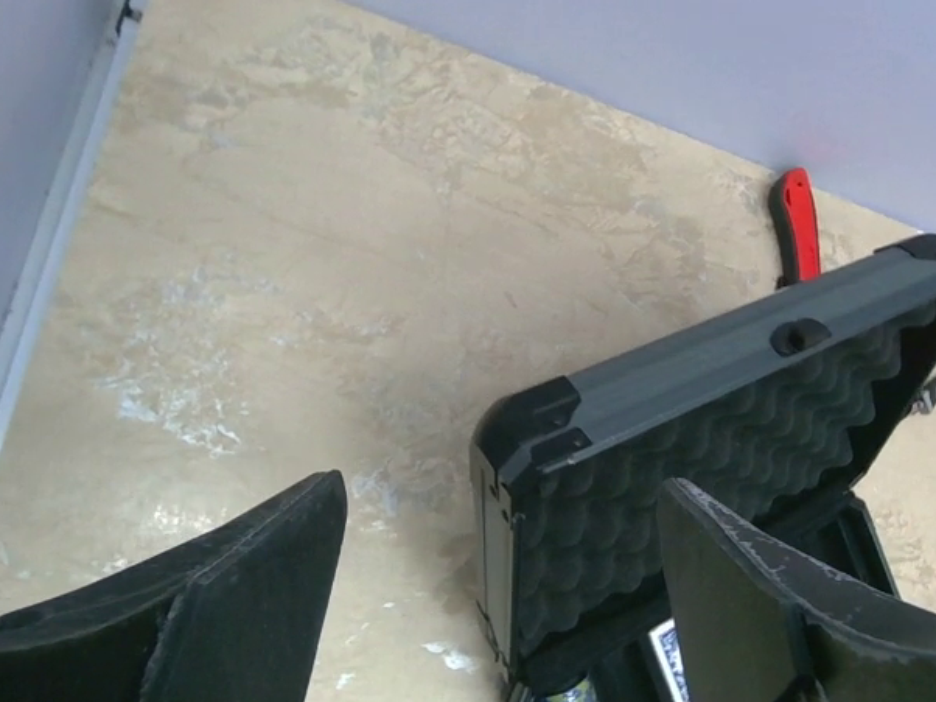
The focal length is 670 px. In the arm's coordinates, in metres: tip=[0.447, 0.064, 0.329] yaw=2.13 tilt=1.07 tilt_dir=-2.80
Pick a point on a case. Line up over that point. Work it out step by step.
Case: at (756, 403)
Where the gripper would land: (343, 499)
Offset right in the image: about 0.194 m
Offset up in the image: about 0.051 m
Image right, in the arm's axes = (cos(yaw), sin(yaw)) = (cos(2.13), sin(2.13)) = (-0.531, 0.848)
Image up, in the arm's axes = (-sin(yaw), cos(yaw)) = (-0.848, -0.531)
Move = offset right * image right + offset up * image up = 0.194 * (-0.531, 0.848) + 0.051 * (-0.848, -0.531) = (-0.146, 0.137) m
New position = tip + move = (0.447, 0.064) + (-0.146, 0.137) = (0.301, 0.201) m
Distance to move = sqrt((-0.146)^2 + 0.137^2) = 0.200 m
Lined up before the move (within 0.02 m)? 0.200 >= 0.02, so no
